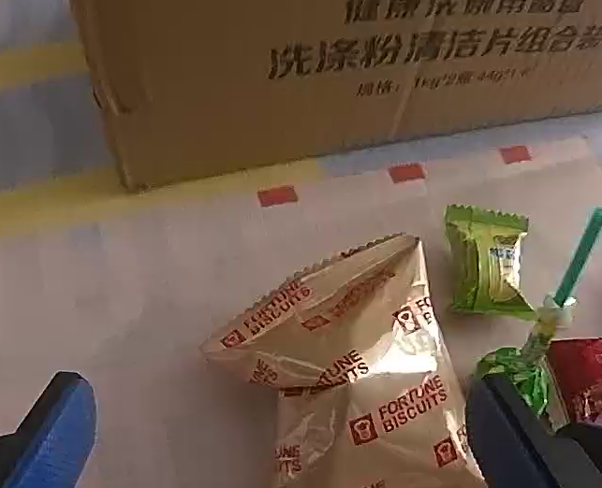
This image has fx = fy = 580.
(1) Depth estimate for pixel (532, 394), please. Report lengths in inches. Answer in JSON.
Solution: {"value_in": 5.8}
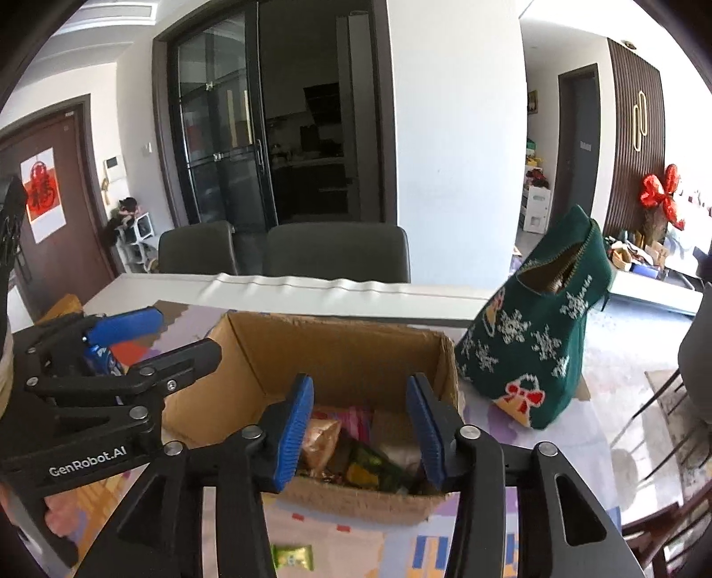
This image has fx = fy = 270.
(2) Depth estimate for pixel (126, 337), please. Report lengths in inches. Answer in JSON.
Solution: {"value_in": 5.2}
